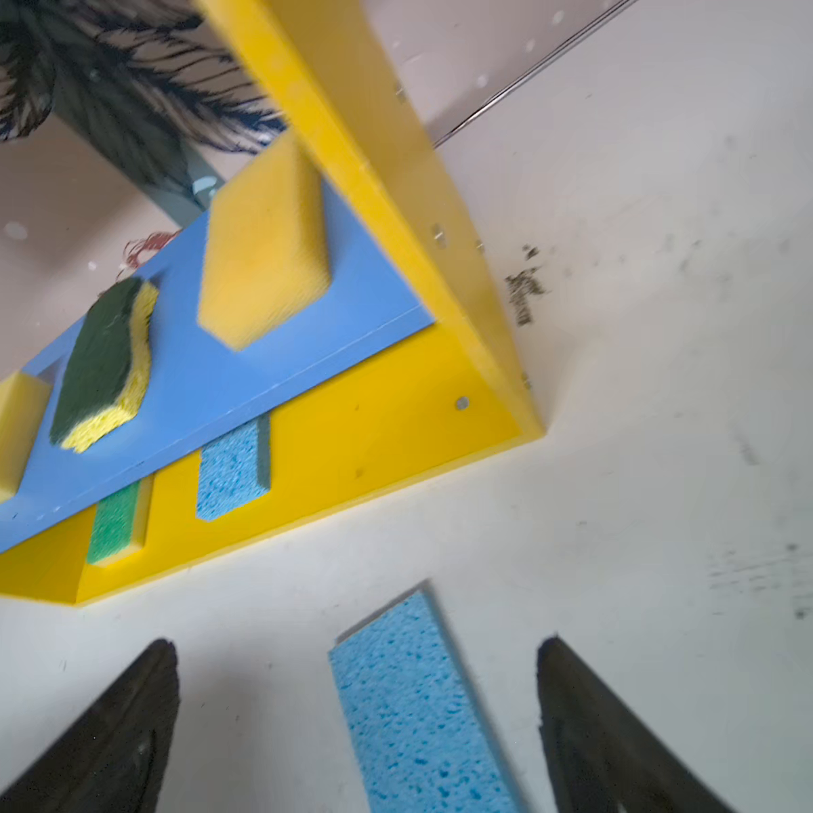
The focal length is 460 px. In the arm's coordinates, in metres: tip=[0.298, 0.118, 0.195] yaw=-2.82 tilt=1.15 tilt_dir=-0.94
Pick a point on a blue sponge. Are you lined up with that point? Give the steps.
Blue sponge: at (429, 760)
Where the gripper would land if lowered straight down: (567, 694)
Gap right in the image ≈ -0.073 m
Gap up in the image ≈ -0.025 m
Image right, in the arm's axes = (cos(yaw), sin(yaw)) = (cos(-2.82), sin(-2.82)) = (-0.949, -0.316)
Image up, in the arm's axes = (-sin(yaw), cos(yaw)) = (0.316, -0.949)
Move = gap right · image right + gap up · image up = -0.073 · (-0.949, -0.316) + (-0.025) · (0.316, -0.949) = (0.061, 0.047) m
Goal = tip + move = (0.298, 0.118) + (0.061, 0.047) = (0.359, 0.165) m
Distance to move = √(0.061² + 0.047²) = 0.077 m
Lined up (within 0.02 m)? 0.077 ≥ 0.02, so no
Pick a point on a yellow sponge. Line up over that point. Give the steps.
Yellow sponge: at (266, 272)
Where the gripper would land if lowered straight down: (567, 694)
Gap right in the image ≈ -0.057 m
Gap up in the image ≈ 0.157 m
Image right, in the arm's axes = (cos(yaw), sin(yaw)) = (cos(-2.82), sin(-2.82)) = (-0.949, -0.316)
Image up, in the arm's axes = (-sin(yaw), cos(yaw)) = (0.316, -0.949)
Move = gap right · image right + gap up · image up = -0.057 · (-0.949, -0.316) + 0.157 · (0.316, -0.949) = (0.104, -0.131) m
Goal = tip + move = (0.298, 0.118) + (0.104, -0.131) = (0.402, -0.013) m
Distance to move = √(0.104² + (-0.131)²) = 0.167 m
Lined up already (within 0.02 m)? 0.167 ≥ 0.02, so no
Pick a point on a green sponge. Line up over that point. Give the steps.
Green sponge: at (108, 368)
Where the gripper would land if lowered straight down: (567, 694)
Gap right in the image ≈ -0.194 m
Gap up in the image ≈ 0.164 m
Image right, in the arm's axes = (cos(yaw), sin(yaw)) = (cos(-2.82), sin(-2.82)) = (-0.949, -0.316)
Image up, in the arm's axes = (-sin(yaw), cos(yaw)) = (0.316, -0.949)
Move = gap right · image right + gap up · image up = -0.194 · (-0.949, -0.316) + 0.164 · (0.316, -0.949) = (0.236, -0.094) m
Goal = tip + move = (0.298, 0.118) + (0.236, -0.094) = (0.534, 0.024) m
Distance to move = √(0.236² + (-0.094)²) = 0.254 m
Lined up already (within 0.02 m)? 0.254 ≥ 0.02, so no
